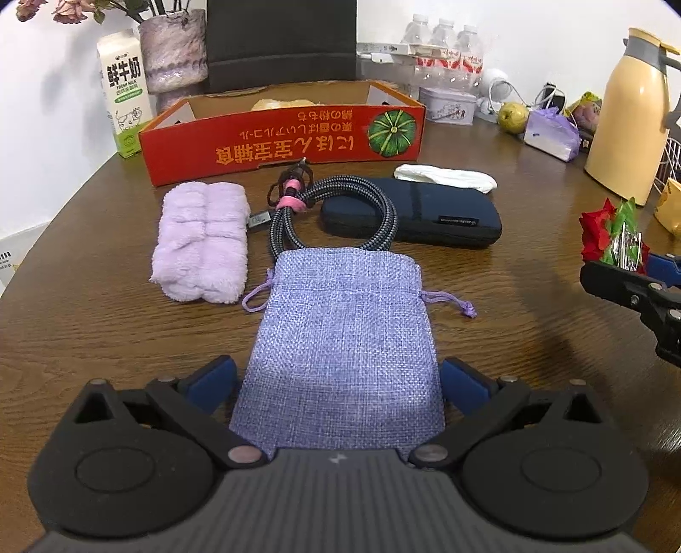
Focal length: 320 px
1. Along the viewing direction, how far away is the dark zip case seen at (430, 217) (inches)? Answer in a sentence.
Seen from the camera, the dark zip case seen at (430, 217) lies at a depth of 8.6 inches.
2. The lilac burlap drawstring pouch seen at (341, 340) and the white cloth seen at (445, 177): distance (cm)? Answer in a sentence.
distance from the lilac burlap drawstring pouch seen at (341, 340) to the white cloth seen at (445, 177) is roughly 21.1 centimeters
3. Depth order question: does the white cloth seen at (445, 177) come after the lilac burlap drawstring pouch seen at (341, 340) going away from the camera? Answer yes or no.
Yes
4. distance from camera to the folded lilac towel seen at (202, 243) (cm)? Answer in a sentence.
In camera coordinates, the folded lilac towel seen at (202, 243) has a depth of 17.3 centimeters.
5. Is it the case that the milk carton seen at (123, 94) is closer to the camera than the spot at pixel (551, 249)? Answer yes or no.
No
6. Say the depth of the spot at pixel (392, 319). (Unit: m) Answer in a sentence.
The distance between the lens and the spot at pixel (392, 319) is 0.167 meters.
